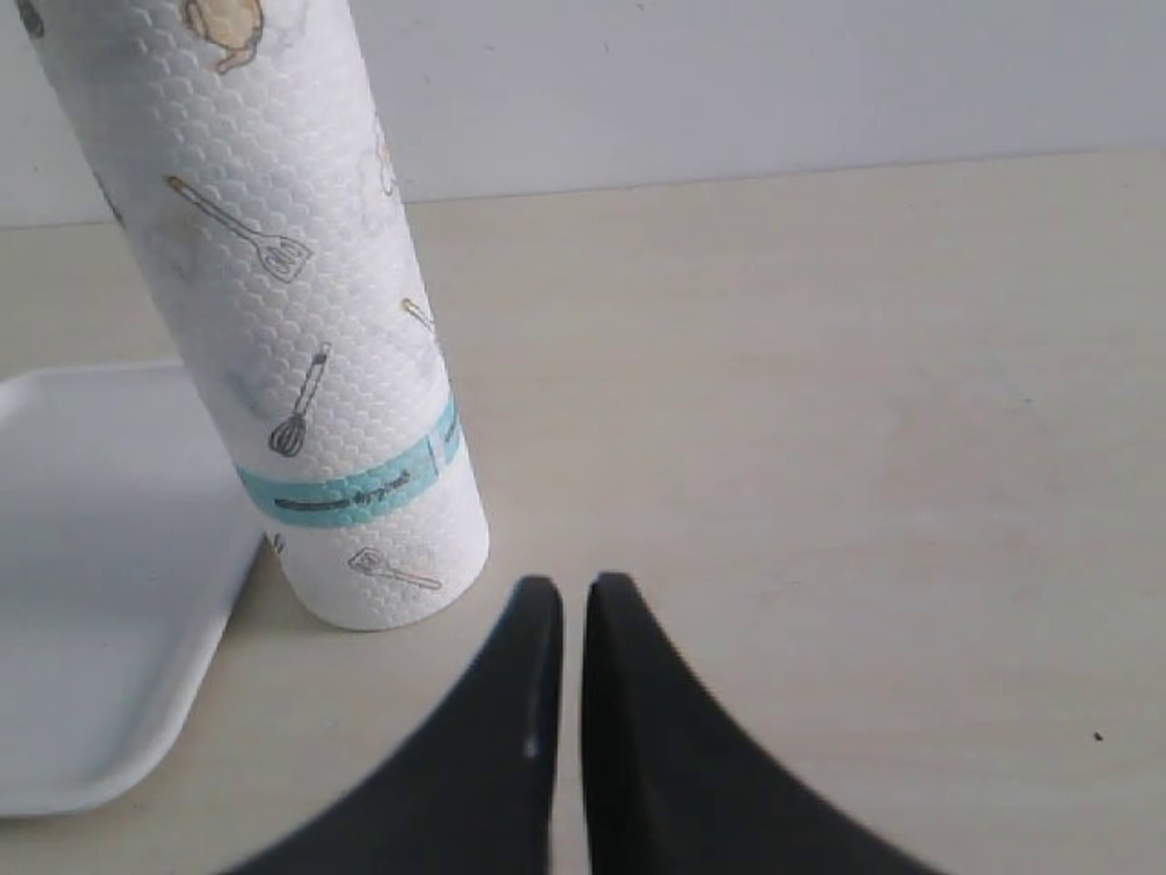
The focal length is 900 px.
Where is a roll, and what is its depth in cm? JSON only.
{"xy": [225, 119], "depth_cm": 22.6}
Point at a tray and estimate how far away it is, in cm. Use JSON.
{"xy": [132, 533], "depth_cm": 40.2}
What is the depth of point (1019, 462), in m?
0.386
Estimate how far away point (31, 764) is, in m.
0.310
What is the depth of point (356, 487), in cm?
30.1
